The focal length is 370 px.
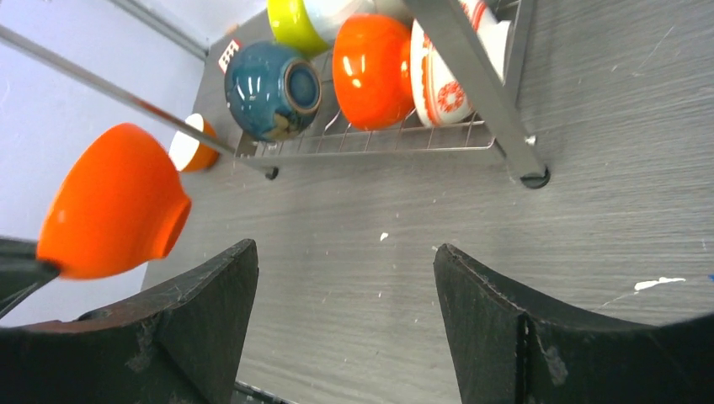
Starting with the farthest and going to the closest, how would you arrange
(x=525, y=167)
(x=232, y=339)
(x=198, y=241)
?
(x=198, y=241) → (x=525, y=167) → (x=232, y=339)

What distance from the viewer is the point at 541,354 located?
0.07 meters

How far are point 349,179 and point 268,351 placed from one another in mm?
239

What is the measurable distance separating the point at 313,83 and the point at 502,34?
0.23 meters

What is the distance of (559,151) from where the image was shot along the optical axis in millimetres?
310

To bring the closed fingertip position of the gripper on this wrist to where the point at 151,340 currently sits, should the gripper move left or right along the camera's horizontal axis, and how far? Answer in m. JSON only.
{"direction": "left", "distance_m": 0.036}

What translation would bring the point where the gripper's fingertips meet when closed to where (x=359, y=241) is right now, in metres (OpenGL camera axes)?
(0.010, -0.021, -0.269)

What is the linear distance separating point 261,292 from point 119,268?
0.29 meters

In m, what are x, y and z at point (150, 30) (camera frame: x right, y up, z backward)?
(-0.484, 0.421, -0.861)

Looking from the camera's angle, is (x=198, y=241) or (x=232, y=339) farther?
(x=198, y=241)

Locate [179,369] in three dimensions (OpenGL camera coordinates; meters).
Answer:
(-0.039, -0.036, -0.081)

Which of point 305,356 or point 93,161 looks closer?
point 93,161

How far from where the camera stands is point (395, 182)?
0.41 m

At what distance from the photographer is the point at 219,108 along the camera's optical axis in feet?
2.48

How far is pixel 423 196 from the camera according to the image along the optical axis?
382 millimetres

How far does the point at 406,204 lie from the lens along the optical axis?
0.39 meters

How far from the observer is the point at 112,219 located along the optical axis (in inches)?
8.22

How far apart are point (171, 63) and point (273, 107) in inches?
26.07

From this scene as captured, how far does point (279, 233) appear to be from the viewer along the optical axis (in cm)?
51.3

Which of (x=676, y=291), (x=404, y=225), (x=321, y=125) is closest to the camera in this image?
(x=676, y=291)

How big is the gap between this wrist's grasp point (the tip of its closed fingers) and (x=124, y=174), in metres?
0.15

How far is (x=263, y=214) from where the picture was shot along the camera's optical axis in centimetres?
55.0

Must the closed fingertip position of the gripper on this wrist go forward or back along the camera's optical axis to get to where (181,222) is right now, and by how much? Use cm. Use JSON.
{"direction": "forward", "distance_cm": 10.2}

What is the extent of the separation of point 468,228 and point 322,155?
0.544 feet

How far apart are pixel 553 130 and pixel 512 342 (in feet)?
0.97

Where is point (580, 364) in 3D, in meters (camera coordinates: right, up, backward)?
(0.035, -0.024, -0.055)

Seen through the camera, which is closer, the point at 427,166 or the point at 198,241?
the point at 427,166
